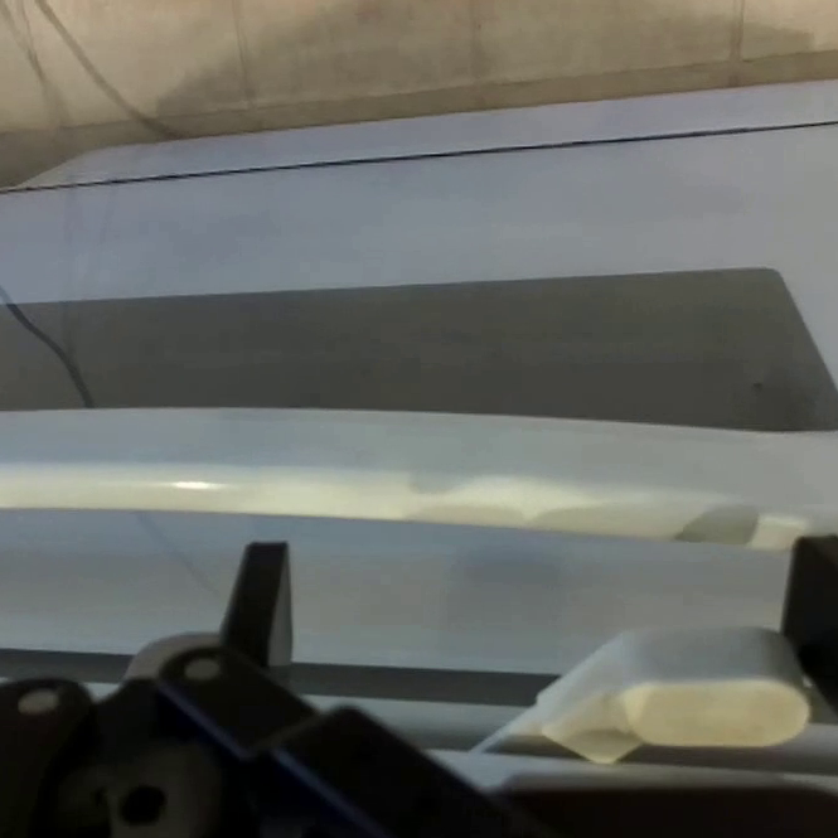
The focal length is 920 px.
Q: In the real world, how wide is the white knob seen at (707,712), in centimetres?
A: about 2.0 cm
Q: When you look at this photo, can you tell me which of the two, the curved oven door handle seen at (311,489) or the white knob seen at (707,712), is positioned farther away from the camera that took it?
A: the curved oven door handle
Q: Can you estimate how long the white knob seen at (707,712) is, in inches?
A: about 2.0 in
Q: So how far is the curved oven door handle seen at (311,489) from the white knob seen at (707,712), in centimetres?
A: about 9.2 cm
